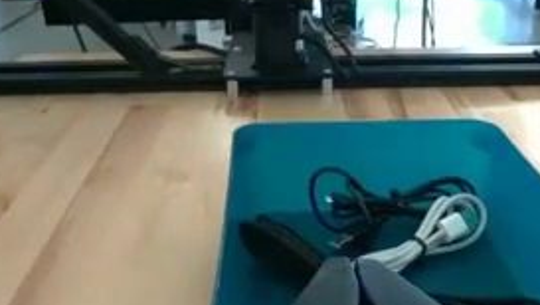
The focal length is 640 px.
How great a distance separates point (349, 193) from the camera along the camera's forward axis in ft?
1.453

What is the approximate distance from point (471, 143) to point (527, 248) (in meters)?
0.102

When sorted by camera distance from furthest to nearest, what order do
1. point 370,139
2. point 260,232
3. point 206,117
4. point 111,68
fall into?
point 111,68
point 206,117
point 370,139
point 260,232

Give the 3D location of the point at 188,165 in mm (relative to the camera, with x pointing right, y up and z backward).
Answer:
(-69, -12, -558)

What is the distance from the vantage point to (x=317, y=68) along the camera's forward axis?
2.405ft

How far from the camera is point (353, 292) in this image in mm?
88

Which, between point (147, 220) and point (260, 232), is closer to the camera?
point (260, 232)

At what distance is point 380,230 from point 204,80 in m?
0.383

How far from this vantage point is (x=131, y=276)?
407mm

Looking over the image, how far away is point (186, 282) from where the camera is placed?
39.8 cm

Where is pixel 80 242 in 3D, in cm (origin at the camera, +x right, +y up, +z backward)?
(-13.0, -6.2, -44.5)

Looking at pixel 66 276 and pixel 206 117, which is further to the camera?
pixel 206 117

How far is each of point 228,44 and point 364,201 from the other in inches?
19.44

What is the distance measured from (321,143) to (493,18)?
4.262 metres

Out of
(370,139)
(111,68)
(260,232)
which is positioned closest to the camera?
(260,232)

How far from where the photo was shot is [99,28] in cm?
73.6

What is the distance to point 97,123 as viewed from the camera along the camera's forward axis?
663 millimetres

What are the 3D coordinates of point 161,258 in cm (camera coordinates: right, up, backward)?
(-7.1, -7.0, -42.6)

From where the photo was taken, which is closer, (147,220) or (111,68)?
(147,220)

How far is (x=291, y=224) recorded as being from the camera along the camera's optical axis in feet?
1.476

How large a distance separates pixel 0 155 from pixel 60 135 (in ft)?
0.195

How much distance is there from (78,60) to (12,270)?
440 mm

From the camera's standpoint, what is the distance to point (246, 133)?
1.476ft
